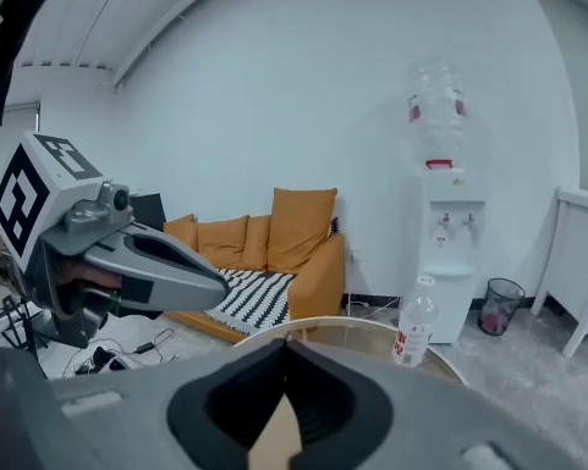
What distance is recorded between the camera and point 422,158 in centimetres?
72.4

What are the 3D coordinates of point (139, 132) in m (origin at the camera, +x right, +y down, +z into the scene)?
(-1.847, -1.297, 1.672)

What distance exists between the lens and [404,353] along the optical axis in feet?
0.954

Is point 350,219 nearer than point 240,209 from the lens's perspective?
Yes

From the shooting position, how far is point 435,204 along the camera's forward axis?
0.655 metres

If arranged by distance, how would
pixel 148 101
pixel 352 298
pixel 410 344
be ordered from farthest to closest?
pixel 148 101
pixel 352 298
pixel 410 344

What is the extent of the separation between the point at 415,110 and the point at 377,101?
30.1 centimetres

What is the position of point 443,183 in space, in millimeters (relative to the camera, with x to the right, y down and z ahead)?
(592, -210, 619)

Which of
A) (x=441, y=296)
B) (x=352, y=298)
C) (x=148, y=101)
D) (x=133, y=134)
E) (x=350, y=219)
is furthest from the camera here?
(x=133, y=134)

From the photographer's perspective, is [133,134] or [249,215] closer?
[249,215]

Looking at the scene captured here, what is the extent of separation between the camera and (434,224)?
0.690 meters

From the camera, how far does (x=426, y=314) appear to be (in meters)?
0.263

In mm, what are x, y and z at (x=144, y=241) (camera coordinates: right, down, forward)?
(-143, 4, 145)

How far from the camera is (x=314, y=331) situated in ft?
1.784

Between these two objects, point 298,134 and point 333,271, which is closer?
point 333,271

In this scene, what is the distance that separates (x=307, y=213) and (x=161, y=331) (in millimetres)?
1389

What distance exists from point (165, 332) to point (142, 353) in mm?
232

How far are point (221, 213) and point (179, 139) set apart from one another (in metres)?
0.867

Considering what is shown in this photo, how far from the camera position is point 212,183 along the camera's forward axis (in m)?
1.460

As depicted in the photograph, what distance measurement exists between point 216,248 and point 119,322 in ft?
4.137

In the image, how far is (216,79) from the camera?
1.165m

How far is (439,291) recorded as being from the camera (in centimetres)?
72.5

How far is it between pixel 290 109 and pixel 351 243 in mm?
956
